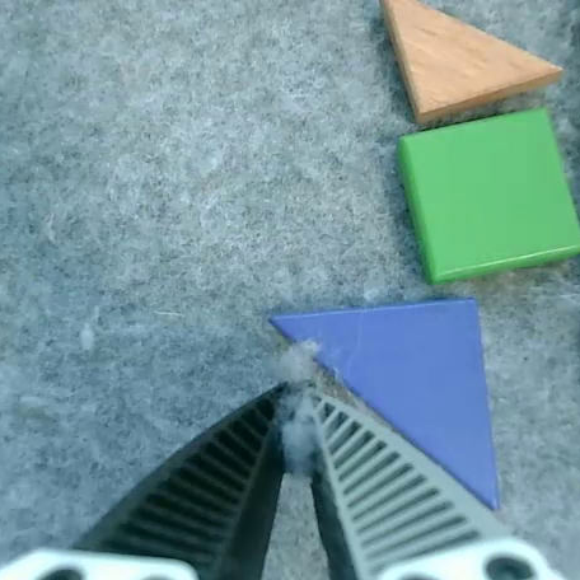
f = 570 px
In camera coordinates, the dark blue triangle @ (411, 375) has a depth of 126 mm.
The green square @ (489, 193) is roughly 35 mm across.
